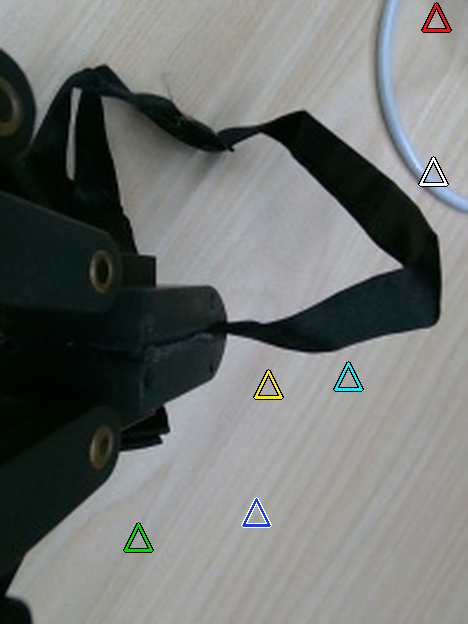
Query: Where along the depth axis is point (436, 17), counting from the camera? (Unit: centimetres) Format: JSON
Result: {"answer_cm": 22}
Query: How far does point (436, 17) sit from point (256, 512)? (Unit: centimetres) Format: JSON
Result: {"answer_cm": 23}
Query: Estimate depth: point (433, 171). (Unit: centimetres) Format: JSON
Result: {"answer_cm": 23}
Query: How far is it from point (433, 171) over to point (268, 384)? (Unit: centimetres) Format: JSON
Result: {"answer_cm": 12}
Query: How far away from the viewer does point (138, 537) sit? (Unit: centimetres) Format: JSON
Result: {"answer_cm": 22}
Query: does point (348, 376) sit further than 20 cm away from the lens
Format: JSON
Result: {"answer": true}
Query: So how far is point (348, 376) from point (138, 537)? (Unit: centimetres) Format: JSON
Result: {"answer_cm": 12}
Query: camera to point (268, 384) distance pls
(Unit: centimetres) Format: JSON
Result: {"answer_cm": 23}
